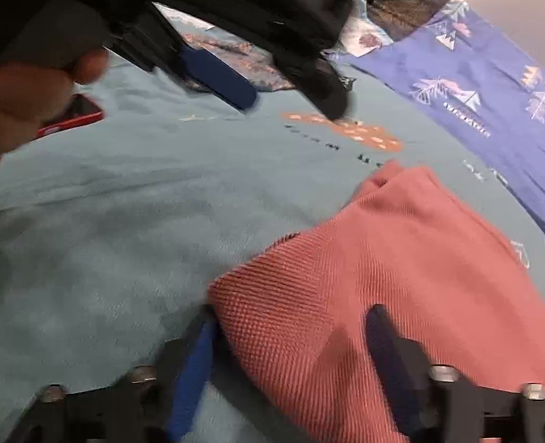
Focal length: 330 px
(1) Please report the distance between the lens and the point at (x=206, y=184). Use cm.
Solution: 15.2
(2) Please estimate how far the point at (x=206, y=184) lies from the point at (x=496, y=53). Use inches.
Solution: 52.4
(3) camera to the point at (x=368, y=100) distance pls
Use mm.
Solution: 496
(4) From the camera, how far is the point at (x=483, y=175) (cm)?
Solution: 35.8
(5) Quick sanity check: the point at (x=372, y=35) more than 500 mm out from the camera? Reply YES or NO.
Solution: YES
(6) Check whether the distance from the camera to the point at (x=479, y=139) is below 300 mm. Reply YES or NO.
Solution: NO
